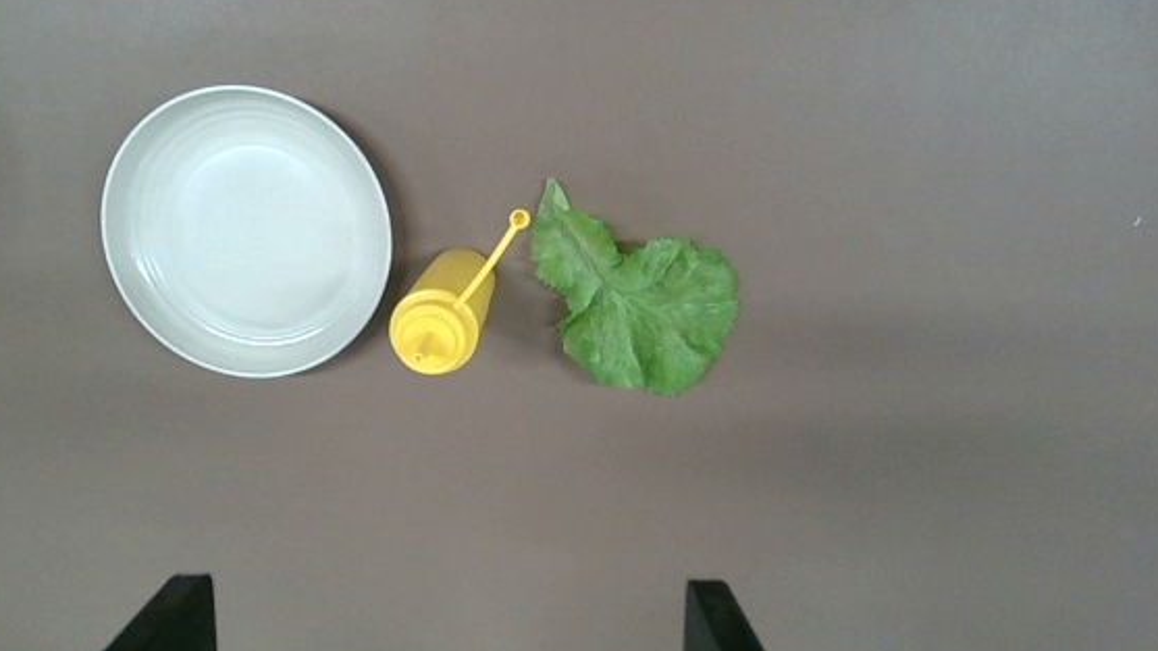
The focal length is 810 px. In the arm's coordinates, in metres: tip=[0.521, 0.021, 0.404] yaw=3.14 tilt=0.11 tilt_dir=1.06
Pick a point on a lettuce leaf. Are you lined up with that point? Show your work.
Lettuce leaf: at (651, 319)
Spot straight below the gripper: (520, 269)
Gap right in the picture ~ 0.089 m
Gap up in the picture ~ -0.032 m
Picture right, in the arm's axes = (cos(yaw), sin(yaw)) = (cos(3.14), sin(3.14)) = (-1.000, 0.002)
Picture up, in the arm's axes = (-sin(yaw), cos(yaw)) = (-0.002, -1.000)
Move = gap right * picture right + gap up * picture up = 0.089 * (-1.000, 0.002) + (-0.032) * (-0.002, -1.000) = (-0.089, 0.032) m
Target = tip + move = (0.521, 0.021) + (-0.089, 0.032) = (0.432, 0.053) m
Distance to move = sqrt((-0.089)**2 + 0.032**2) = 0.095 m
Lined up (within 0.02 m)? 0.095 >= 0.02, so no
